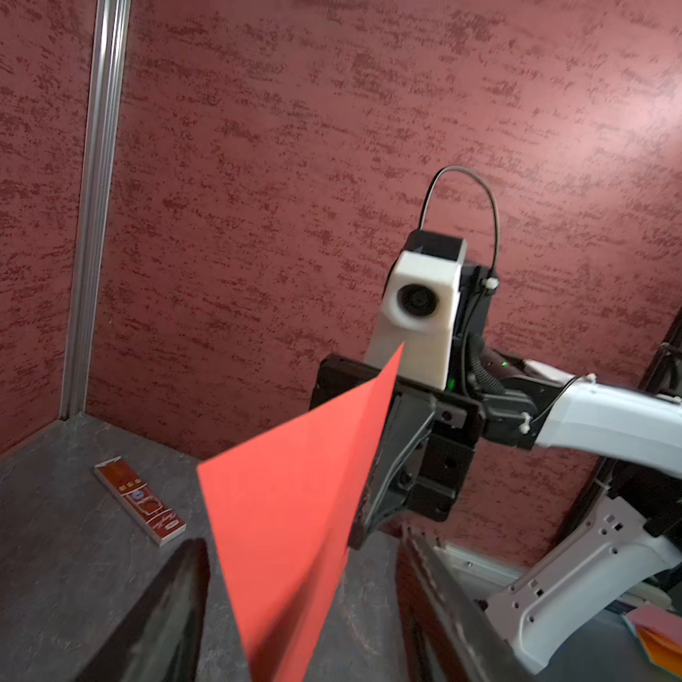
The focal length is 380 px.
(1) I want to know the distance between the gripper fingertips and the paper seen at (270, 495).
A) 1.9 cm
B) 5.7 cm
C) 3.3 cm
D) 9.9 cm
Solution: C
